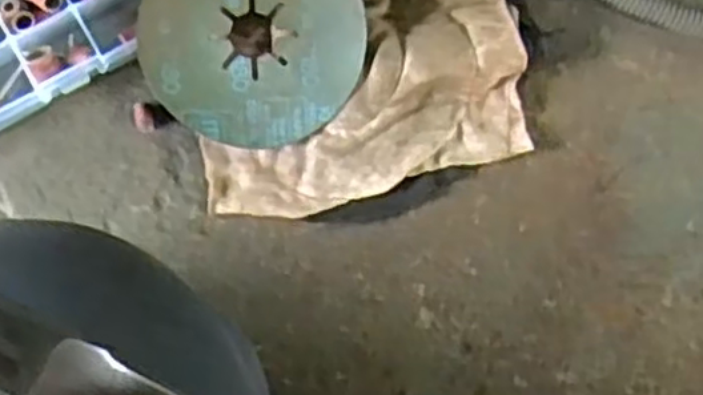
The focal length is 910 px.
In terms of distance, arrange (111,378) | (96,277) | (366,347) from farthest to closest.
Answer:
(366,347) → (96,277) → (111,378)

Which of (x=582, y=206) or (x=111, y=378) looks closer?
(x=111, y=378)

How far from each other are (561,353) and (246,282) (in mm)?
153

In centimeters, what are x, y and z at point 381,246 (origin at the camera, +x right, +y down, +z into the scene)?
(1.4, 2.4, 44.6)

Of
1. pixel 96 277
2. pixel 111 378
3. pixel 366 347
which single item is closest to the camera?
pixel 111 378

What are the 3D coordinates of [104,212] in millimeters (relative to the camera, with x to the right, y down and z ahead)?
(-122, 7, 441)

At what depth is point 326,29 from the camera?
44.4cm

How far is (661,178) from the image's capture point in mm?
463

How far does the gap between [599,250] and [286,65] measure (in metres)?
0.178

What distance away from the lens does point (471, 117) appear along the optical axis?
18.09 inches

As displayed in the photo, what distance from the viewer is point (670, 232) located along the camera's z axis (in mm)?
458

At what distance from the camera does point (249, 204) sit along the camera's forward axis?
0.442 meters

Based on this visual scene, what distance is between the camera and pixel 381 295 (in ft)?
1.446

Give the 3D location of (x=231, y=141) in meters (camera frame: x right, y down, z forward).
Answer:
(-0.059, -0.027, 0.436)

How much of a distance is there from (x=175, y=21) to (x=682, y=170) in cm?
26.4

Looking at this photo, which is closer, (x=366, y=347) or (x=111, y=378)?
(x=111, y=378)

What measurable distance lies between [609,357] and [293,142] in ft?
0.597

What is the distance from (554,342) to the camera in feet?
1.452

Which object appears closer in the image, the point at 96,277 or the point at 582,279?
the point at 96,277

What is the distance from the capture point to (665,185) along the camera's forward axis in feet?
1.517

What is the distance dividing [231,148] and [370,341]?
0.378 ft

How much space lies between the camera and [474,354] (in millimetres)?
439

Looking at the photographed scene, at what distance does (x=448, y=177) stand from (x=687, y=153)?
122 millimetres
